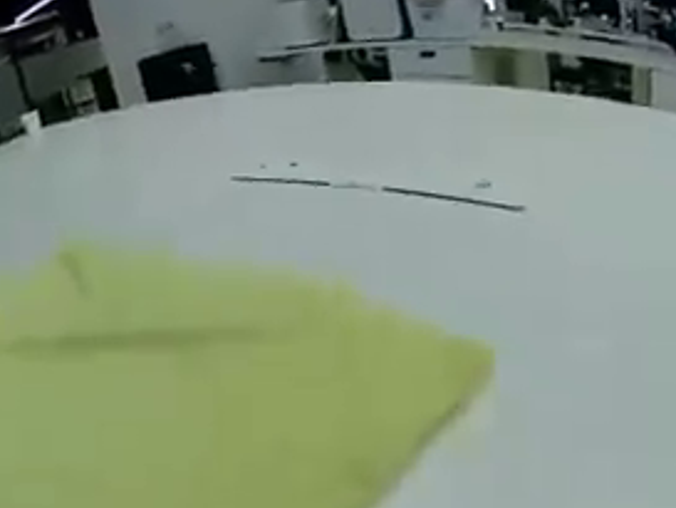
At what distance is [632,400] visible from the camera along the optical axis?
19.6 centimetres

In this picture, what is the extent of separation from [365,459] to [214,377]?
8.8 centimetres

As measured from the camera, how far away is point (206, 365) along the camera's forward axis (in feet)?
0.79

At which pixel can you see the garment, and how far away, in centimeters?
(162, 432), 20.3 centimeters

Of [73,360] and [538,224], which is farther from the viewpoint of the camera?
[538,224]

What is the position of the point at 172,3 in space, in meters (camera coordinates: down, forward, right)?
(-1.423, 2.547, -0.813)

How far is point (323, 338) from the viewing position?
252mm

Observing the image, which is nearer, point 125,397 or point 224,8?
point 125,397

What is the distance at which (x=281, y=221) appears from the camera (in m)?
0.40

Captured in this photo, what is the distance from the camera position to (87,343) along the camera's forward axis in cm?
27.3

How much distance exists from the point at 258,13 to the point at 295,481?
296.8cm

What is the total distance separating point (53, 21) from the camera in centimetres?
461.0

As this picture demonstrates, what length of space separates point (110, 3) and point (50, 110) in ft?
8.72

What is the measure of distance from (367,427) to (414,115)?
0.60 meters

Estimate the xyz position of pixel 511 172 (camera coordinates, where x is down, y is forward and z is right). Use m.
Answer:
(-0.081, 0.465, 0.161)

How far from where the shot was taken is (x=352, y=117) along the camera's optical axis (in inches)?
29.28

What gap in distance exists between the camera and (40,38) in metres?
4.61

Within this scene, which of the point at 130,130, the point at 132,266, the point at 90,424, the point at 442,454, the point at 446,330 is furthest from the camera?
the point at 130,130
